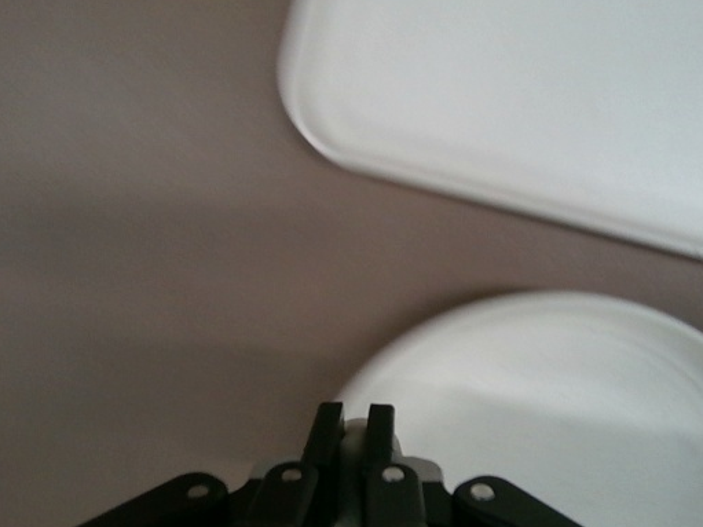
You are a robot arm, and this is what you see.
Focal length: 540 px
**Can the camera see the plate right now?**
Yes.

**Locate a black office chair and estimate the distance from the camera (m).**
No black office chair in view, so I can't say.

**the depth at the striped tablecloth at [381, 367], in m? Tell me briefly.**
No striped tablecloth in view, so I can't say.

